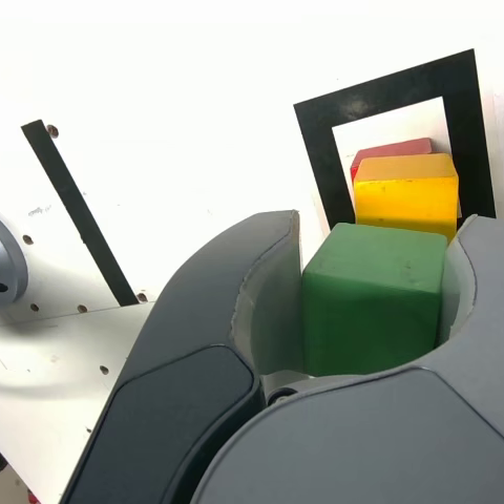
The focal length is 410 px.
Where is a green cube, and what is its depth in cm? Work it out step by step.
Pixel: (372, 324)
Endpoints: (302, 296), (438, 310)
Size in pixels = √((438 - 302)² + (310 - 296)²) = 137 px
Physical size ≈ 3.7 cm
Depth = focal length · physical size / size in pixels = 410 · 3.7 / 137 = 11.1 cm
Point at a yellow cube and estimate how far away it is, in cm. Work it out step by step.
Pixel: (402, 191)
Endpoints: (355, 196), (458, 196)
Size in pixels = 458 - 355 = 103 px
Physical size ≈ 4.0 cm
Depth = focal length · physical size / size in pixels = 410 · 4.0 / 103 = 15.9 cm
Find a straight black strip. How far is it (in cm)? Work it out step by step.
Pixel: (43, 146)
Endpoints: (30, 123), (129, 305)
Size in pixels = √((129 - 30)² + (305 - 123)²) = 207 px
Physical size ≈ 15.0 cm
Depth = focal length · physical size / size in pixels = 410 · 15.0 / 207 = 29.7 cm
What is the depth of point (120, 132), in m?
0.27
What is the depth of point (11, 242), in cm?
32.6
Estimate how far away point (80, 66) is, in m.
0.25
